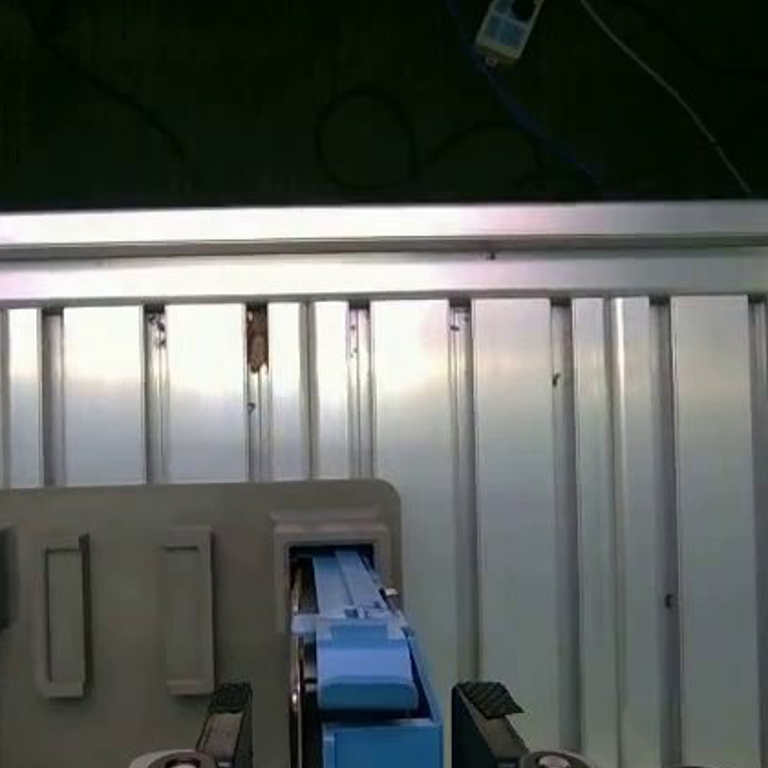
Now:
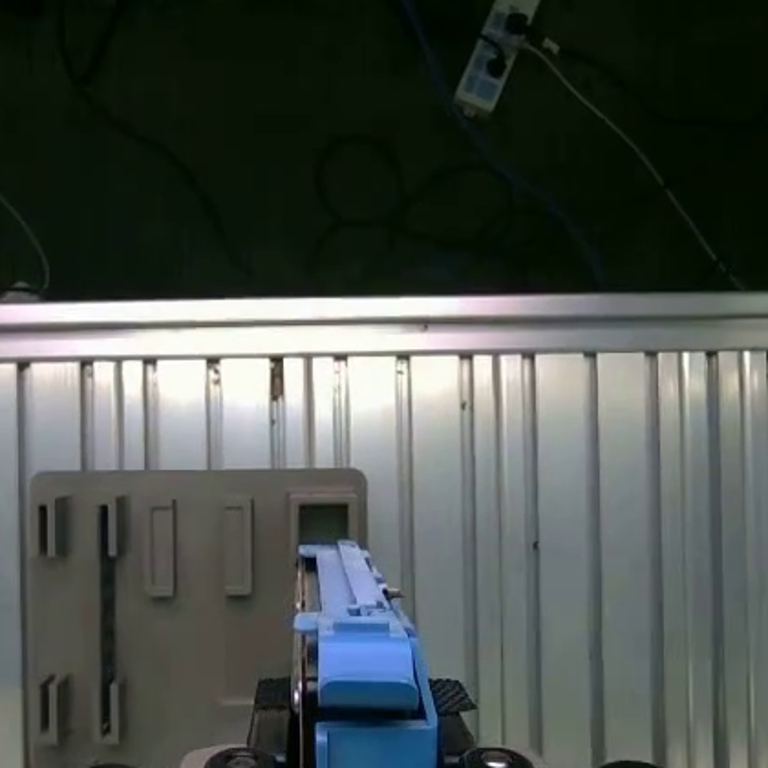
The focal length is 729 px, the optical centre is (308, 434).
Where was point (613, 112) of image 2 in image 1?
[658, 61]
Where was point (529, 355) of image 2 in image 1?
[661, 299]
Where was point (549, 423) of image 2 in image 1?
[694, 408]
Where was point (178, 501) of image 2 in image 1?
[92, 539]
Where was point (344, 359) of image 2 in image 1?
[365, 306]
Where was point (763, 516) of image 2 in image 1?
out of view
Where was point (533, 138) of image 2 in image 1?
[565, 90]
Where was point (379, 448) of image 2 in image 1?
[422, 451]
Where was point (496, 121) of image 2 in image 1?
[522, 71]
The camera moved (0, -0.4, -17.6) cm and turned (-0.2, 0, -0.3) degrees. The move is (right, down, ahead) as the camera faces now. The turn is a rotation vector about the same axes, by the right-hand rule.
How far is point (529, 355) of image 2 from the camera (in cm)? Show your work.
Same point in image 1: (661, 299)
Lens distortion: small
Without the rotation = (661, 299) rotated by (0.2, 0, 0.3) degrees = (662, 298)
Disparity in x = 662 - 529 = 133 px
Pixels from centre = 662 - 308 = 354 px
Depth = (focal length * move right - pixels from centre * move ahead) / disparity = (729 * 0 - 354 * (-17.6)) / 133 = (0 - (-6230.4)) / 133 = 6230.4 / 133 = 46.8 cm
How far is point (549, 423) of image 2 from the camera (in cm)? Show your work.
Same point in image 1: (694, 408)
Lens distortion: small
Without the rotation = (694, 408) rotated by (0.2, 0, 0.3) degrees = (694, 407)
Disparity in x = 694 - 549 = 145 px
Pixels from centre = 694 - 308 = 386 px
Depth = (focal length * move right - pixels from centre * move ahead) / disparity = (729 * 0 - 386 * (-17.6)) / 145 = (0 - (-6793.6)) / 145 = 6793.6 / 145 = 46.9 cm
